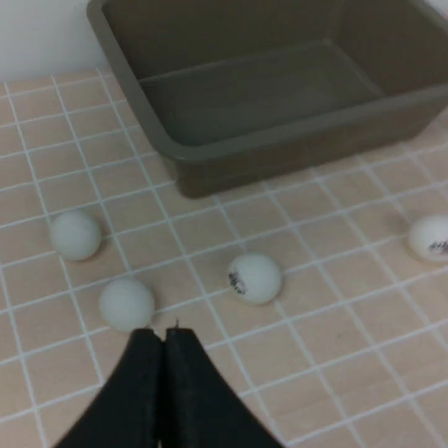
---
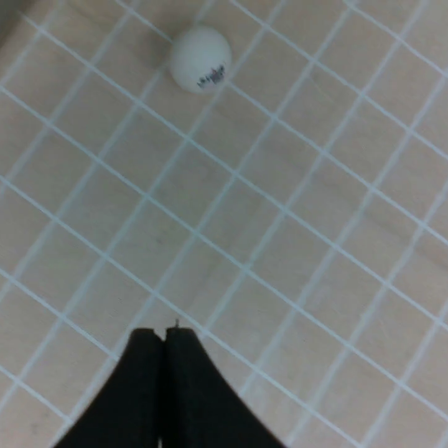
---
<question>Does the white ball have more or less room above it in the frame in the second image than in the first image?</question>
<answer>less</answer>
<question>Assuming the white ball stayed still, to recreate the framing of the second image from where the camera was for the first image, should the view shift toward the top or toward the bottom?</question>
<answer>toward the bottom</answer>
